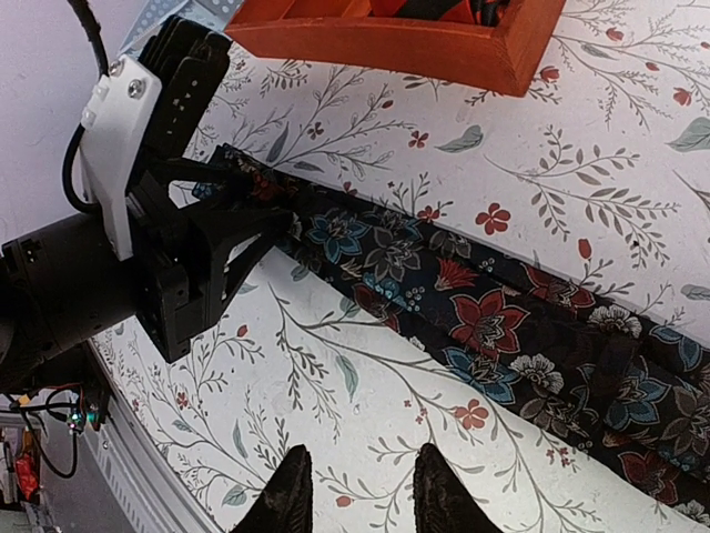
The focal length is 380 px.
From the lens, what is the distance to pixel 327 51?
0.25m

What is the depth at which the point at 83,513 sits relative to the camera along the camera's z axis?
0.37m

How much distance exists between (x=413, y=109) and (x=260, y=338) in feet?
0.58

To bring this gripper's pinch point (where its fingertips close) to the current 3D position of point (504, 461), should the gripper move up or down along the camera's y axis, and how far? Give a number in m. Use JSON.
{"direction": "down", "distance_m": 0.039}

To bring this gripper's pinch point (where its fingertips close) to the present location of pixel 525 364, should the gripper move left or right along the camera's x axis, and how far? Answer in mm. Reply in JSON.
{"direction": "right", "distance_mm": 70}

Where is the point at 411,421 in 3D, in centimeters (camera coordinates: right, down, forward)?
(2.7, 8.0, 18.0)

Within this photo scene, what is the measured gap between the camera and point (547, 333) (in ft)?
0.47

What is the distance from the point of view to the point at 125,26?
463mm

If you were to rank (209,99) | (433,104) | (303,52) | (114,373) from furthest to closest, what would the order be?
(114,373) → (303,52) → (433,104) → (209,99)

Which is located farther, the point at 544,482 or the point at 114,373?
the point at 114,373

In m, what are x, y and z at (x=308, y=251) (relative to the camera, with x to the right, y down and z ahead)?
(-0.028, -0.008, 0.224)

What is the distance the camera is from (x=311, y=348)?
0.22 metres

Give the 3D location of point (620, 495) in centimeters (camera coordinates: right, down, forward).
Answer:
(11.7, 10.3, 11.8)

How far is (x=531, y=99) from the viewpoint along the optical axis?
180mm

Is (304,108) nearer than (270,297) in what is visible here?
No

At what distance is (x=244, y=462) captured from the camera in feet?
0.76

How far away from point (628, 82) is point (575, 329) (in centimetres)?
13.6

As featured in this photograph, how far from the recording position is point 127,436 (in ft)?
1.06

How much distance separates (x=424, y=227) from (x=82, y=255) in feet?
0.54

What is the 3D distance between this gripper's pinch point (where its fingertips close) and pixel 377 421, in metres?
0.10

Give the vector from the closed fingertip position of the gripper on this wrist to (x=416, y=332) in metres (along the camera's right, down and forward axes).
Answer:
(0.027, -0.019, 0.086)

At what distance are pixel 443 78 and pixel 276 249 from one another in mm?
156

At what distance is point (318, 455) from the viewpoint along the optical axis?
20.2 cm

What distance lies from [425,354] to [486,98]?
5.76 inches

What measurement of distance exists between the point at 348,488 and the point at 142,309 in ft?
0.48

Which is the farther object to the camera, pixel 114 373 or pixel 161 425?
pixel 114 373

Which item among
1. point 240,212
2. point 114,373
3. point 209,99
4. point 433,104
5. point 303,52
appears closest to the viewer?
point 209,99
